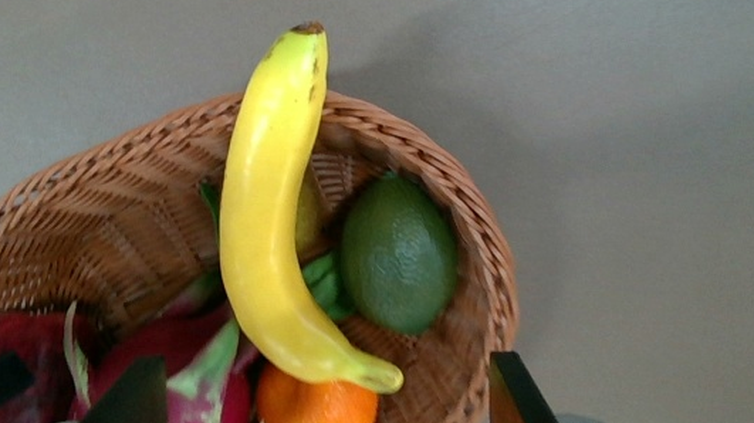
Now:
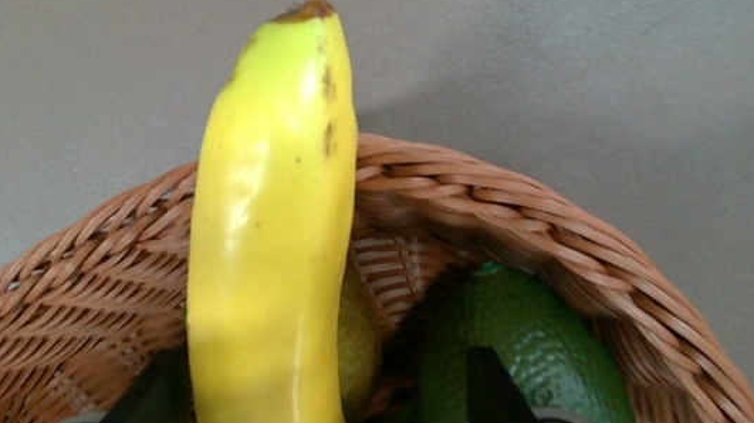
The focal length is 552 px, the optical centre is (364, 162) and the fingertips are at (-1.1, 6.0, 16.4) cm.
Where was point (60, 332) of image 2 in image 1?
[120, 192]
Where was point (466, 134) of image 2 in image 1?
[386, 95]
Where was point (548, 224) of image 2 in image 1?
[418, 150]
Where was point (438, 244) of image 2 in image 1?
[363, 162]
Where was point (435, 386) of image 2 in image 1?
[350, 243]
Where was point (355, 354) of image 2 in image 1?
[306, 215]
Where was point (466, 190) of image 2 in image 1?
[378, 127]
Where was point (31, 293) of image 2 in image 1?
[119, 161]
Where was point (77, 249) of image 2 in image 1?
[152, 137]
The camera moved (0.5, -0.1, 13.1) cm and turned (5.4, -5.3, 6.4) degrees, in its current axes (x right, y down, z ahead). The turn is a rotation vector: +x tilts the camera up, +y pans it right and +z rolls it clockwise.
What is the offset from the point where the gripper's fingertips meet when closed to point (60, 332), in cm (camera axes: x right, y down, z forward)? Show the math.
Match in image 1: (120, 192)
Lens distortion: small
Without the rotation = (120, 192) rotated by (-5.4, 5.3, -6.4) degrees = (184, 266)
Parallax in x = 184 − 60 = 124 px
Pixels from centre = 184 − 364 = -180 px
Depth = (focal length × move right − pixels from centre × move ahead) / parallax = (552 × 0.5 − (-180) × 13.1) / 124 = (276 − (-2358)) / 124 = 2634 / 124 = 21.2 cm
Right of the camera ≈ -11.8 cm
Down from the camera ≈ 6.7 cm
Offset = (right, down, depth) − fingertips = (-11.8, 6.7, 21.2) − (-1.1, 6.0, 16.4) = (-10.7, 0.7, 4.8) cm
Between the fingers? no
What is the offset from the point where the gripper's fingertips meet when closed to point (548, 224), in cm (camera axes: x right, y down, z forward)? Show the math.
Match in image 1: (418, 150)
Lens distortion: small
Without the rotation = (418, 150) rotated by (-5.4, 5.3, -6.4) degrees = (471, 193)
Parallax in x = 471 − 548 = -77 px
Pixels from centre = 471 − 364 = 107 px
Depth = (focal length × move right − pixels from centre × move ahead) / parallax = (552 × 0.5 − 107 × 13.1) / (-77) = (276 − 1401.7) / (-77) = -1125.7 / (-77) = 14.6 cm
Right of the camera = (x − centre x) × depth / focal length = (548 − 364) × 14.6 / 552 = 4.9 cm
Down from the camera = (y − centre y) × depth / focal length = (224 − 162) × 14.6 / 552 = 1.6 cm
Offset = (right, down, depth) − fingertips = (4.9, 1.6, 14.6) − (-1.1, 6.0, 16.4) = (6.0, -4.4, -1.8) cm
Between the fingers? no
